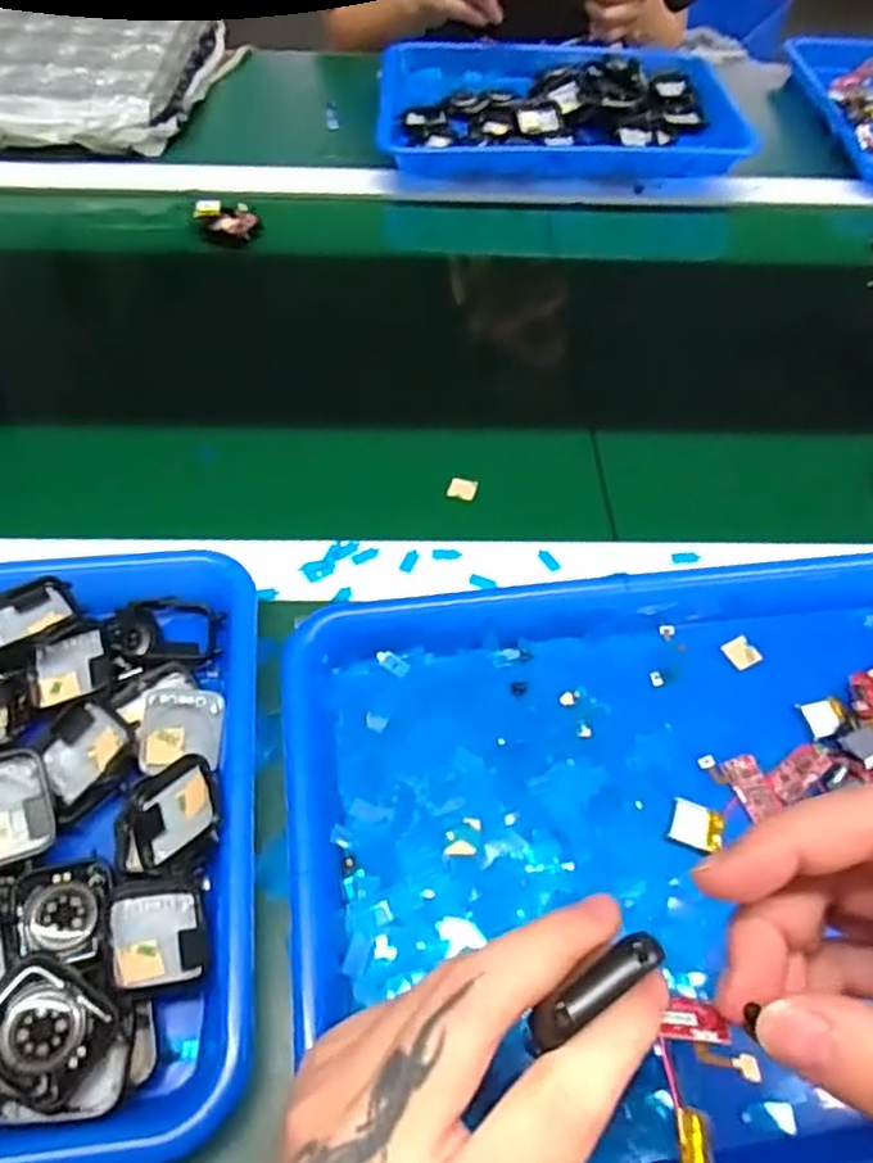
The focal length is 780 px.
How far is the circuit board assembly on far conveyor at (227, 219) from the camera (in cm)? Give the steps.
Edge pixels: (192, 217), (262, 226)
Physical size ≈ 5.6 cm
Size in pixels = √((262 − 192)² + (226 − 217)²) = 71 px
Distance from the camera = focal length × physical size / size in pixels = 780 × 5.6 / 71 = 61.5 cm
